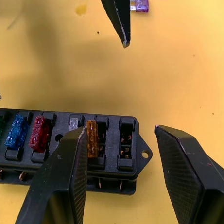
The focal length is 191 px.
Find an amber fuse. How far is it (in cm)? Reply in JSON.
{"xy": [92, 138], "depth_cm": 10.5}
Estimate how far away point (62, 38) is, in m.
0.165
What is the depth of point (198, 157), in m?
0.067
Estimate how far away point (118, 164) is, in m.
0.106
